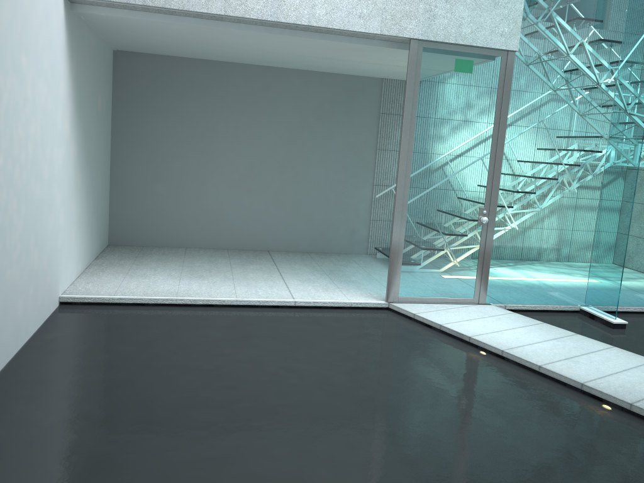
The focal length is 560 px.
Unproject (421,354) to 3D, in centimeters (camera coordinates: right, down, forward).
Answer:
(63, 84, 353)

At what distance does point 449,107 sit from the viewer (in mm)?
4338

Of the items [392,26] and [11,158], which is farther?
[392,26]

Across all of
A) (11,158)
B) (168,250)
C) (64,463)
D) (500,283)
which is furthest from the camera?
(168,250)

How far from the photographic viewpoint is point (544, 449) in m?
2.47

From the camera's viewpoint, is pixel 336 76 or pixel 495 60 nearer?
pixel 495 60

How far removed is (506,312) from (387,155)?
8.24 ft

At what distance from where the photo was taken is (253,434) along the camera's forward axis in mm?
2400

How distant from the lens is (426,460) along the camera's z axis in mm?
2302

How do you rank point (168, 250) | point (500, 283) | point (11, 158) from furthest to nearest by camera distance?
point (168, 250) > point (500, 283) > point (11, 158)

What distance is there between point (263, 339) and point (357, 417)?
1100mm

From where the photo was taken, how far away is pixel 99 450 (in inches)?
86.4

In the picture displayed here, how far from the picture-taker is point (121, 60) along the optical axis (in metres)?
5.64

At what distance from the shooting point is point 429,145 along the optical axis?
4.35 m

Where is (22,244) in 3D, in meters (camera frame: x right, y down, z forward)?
(-1.66, 0.12, 3.09)

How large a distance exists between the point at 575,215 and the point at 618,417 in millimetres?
2212

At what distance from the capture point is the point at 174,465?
2.13 metres

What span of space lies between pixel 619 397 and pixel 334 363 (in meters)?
1.54

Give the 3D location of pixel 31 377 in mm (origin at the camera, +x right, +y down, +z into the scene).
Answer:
(-1448, 776, 2781)

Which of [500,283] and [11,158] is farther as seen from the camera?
[500,283]

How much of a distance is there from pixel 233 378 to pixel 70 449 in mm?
923

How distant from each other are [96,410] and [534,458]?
1.93 m

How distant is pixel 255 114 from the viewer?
5988 millimetres
